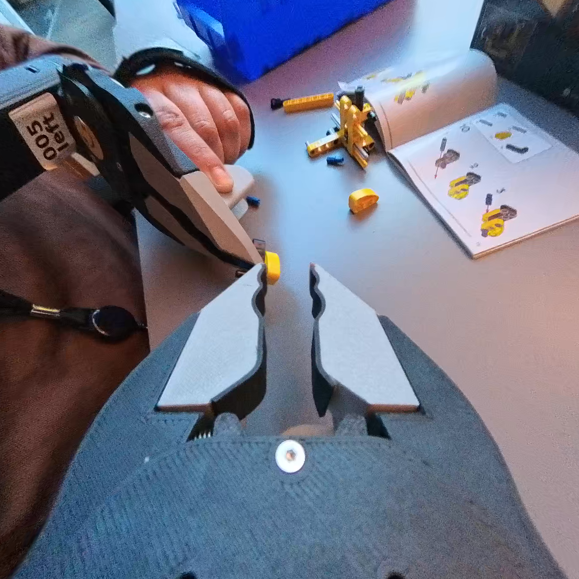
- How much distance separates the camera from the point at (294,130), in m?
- approx. 0.262 meters
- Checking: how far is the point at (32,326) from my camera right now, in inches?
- approx. 6.5 inches
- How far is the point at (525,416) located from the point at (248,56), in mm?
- approx. 424 millimeters
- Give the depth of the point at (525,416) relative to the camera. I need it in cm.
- approx. 12.3 centimeters
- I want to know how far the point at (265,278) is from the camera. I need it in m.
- approx. 0.124 meters
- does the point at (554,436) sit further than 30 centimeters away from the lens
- no
